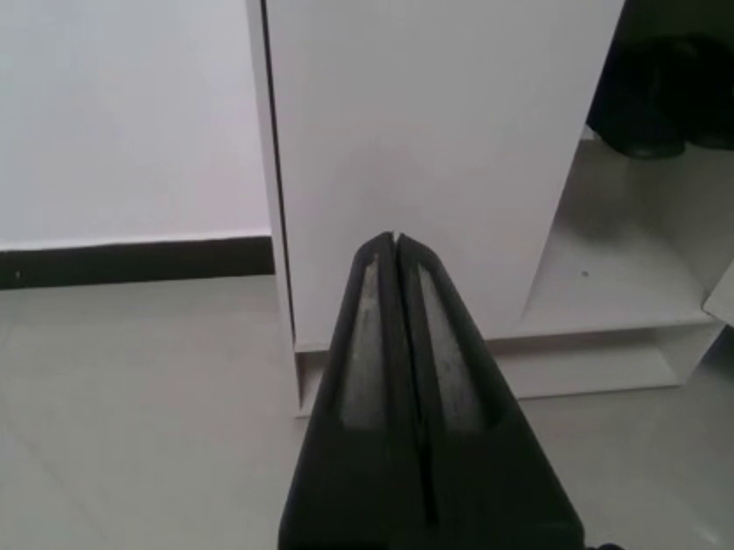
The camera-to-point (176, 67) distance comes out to twenty-three inches.
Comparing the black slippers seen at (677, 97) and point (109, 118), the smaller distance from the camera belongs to the black slippers seen at (677, 97).
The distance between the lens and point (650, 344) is twenty-seven inches.
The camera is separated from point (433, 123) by fifteen inches.
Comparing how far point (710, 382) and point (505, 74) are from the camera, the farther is point (710, 382).
